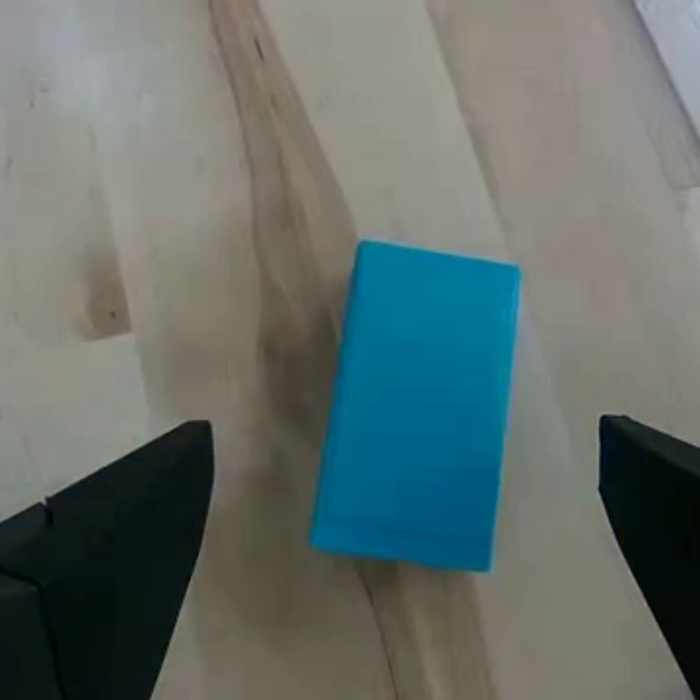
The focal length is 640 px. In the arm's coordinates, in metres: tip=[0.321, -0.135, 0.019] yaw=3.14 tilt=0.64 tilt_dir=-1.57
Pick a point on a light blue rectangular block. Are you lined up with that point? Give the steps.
Light blue rectangular block: pixel (419, 405)
Where the gripper would land, going straight down: (413, 461)
Gap right in the image ≈ 0.001 m
Gap up in the image ≈ 0.012 m
Image right, in the arm's axes = (cos(yaw), sin(yaw)) = (cos(3.14), sin(3.14)) = (-1.000, 0.002)
Image up, in the arm's axes = (-sin(yaw), cos(yaw)) = (-0.002, -1.000)
Move = gap right · image right + gap up · image up = 0.001 · (-1.000, 0.002) + 0.012 · (-0.002, -1.000) = (-0.001, -0.012) m
Target = tip + move = (0.321, -0.135) + (-0.001, -0.012) = (0.320, -0.147) m
Length of the move = √((-0.001)² + (-0.012)²) = 0.012 m
Lined up (within 0.02 m)? 0.012 < 0.02, so yes
